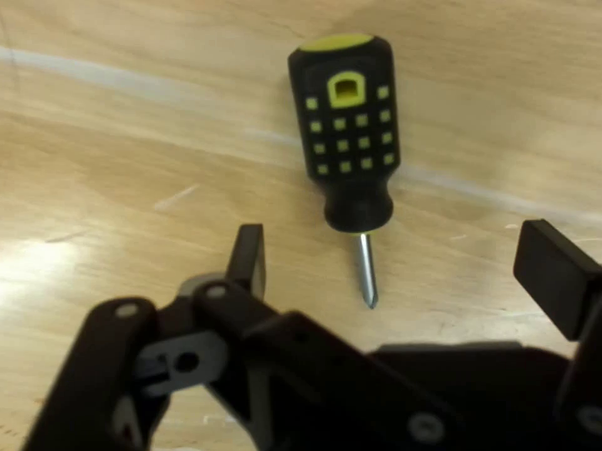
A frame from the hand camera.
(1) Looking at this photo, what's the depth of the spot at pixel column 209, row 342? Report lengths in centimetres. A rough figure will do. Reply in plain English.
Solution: The distance from the camera to the spot at pixel column 209, row 342 is 11 cm.
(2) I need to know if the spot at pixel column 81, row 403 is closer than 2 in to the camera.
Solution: No
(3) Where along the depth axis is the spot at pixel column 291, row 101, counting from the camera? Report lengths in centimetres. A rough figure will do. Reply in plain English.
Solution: The spot at pixel column 291, row 101 sits 15 cm from the camera.
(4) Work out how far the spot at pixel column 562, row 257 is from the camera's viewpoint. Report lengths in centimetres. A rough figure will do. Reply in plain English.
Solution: From where the picture was taken, the spot at pixel column 562, row 257 is about 12 cm away.
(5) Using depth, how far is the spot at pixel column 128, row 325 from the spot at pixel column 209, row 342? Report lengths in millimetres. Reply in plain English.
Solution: The distance of the spot at pixel column 128, row 325 from the spot at pixel column 209, row 342 is about 18 mm.
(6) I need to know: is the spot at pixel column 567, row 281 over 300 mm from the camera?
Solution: No
